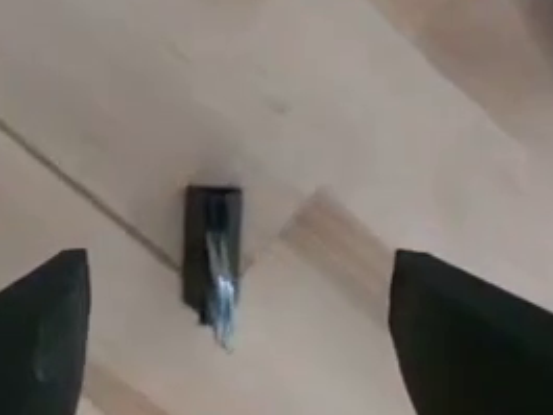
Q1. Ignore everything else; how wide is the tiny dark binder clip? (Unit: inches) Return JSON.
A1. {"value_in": 0.6}

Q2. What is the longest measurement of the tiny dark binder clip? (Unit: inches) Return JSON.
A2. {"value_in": 1.5}

